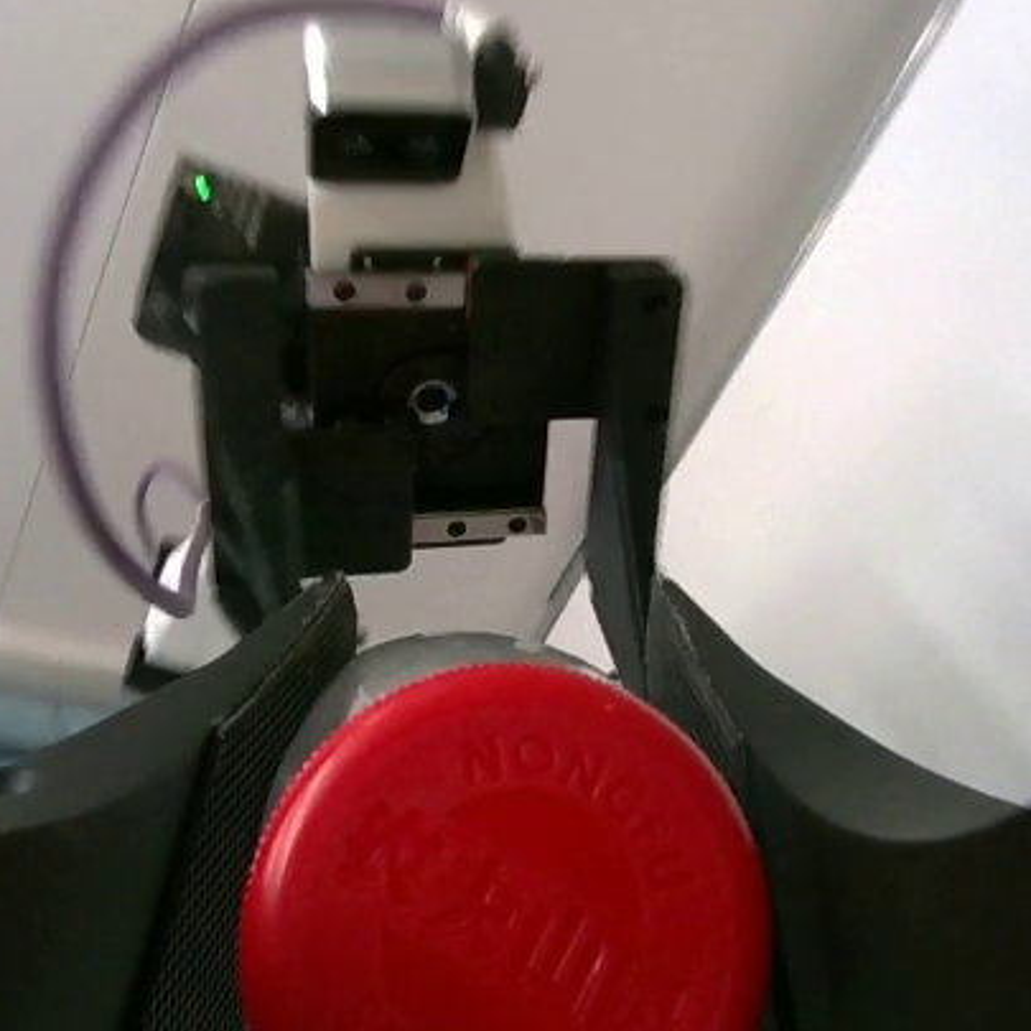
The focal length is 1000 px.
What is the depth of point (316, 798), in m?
0.075
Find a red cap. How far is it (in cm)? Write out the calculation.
Location: (502, 904)
Edge pixels: (255, 854), (757, 854)
Apparent span = 757 - 255 = 502 px
Real span ≈ 3.8 cm
Depth = focal length × real span / apparent span = 1000 × 3.8 / 502 = 7.6 cm
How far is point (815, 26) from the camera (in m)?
0.870
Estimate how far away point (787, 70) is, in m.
0.886
